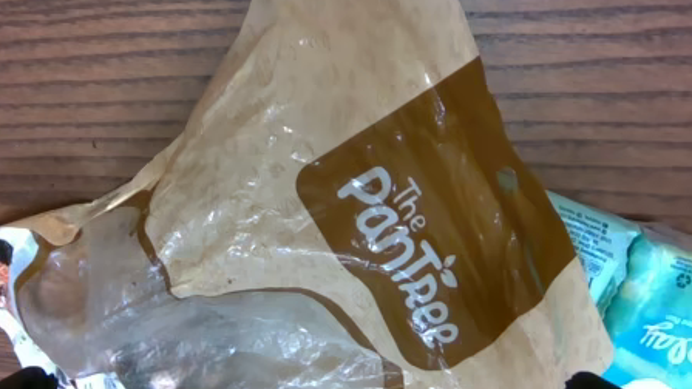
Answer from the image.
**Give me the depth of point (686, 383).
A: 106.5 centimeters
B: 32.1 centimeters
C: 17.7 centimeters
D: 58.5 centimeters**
C

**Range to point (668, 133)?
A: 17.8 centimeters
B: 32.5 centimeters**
A

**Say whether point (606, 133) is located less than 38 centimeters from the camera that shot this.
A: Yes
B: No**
A

